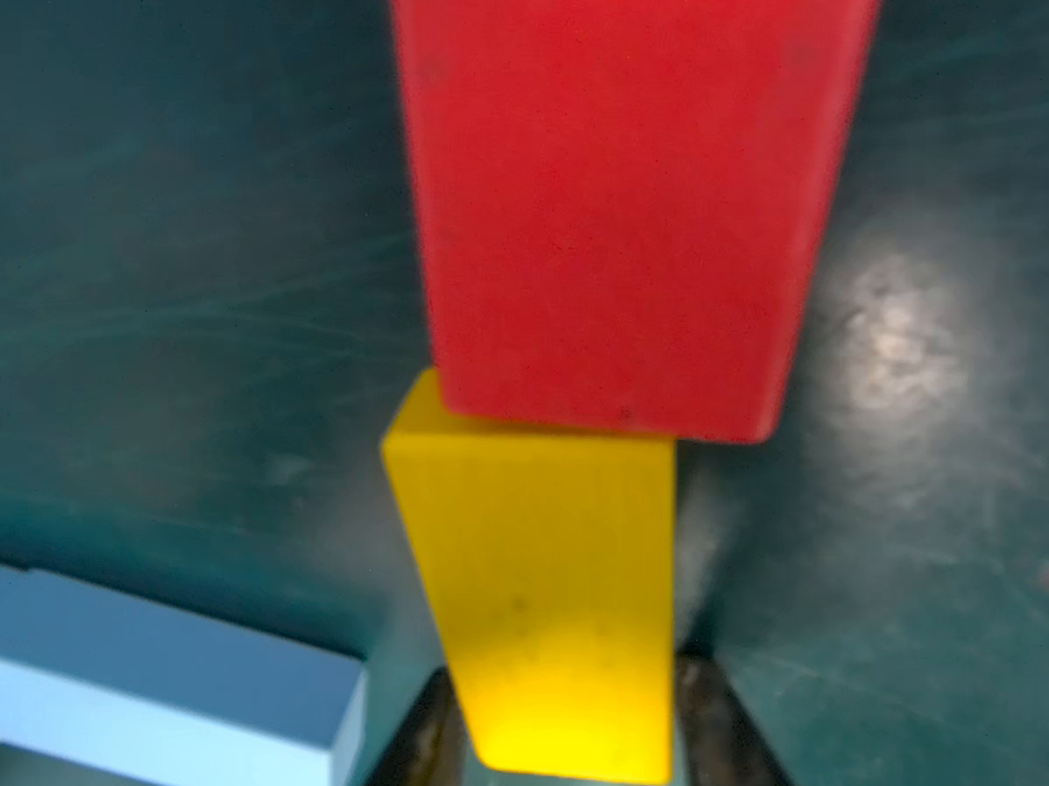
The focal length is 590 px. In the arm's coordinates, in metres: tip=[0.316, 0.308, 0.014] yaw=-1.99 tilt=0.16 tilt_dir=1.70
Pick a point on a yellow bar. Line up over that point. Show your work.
Yellow bar: pixel (535, 508)
Going straight down, the gripper lands at: (586, 733)
Error right in the picture ≈ -0.006 m
Error up in the picture ≈ 0.051 m
Picture right, in the arm's axes = (cos(yaw), sin(yaw)) = (cos(-1.99), sin(-1.99)) = (-0.407, -0.913)
Picture up, in the arm's axes = (-sin(yaw), cos(yaw)) = (0.913, -0.407)
Move = error right * picture right + error up * picture up = -0.006 * (-0.407, -0.913) + 0.051 * (0.913, -0.407) = (0.049, -0.015) m
Target = tip + move = (0.316, 0.308) + (0.049, -0.015) = (0.365, 0.293) m
Distance to move = sqrt(0.049^2 + (-0.015)^2) = 0.051 m
Lined up to begin with (within 0.02 m)? 0.051 >= 0.02, so no
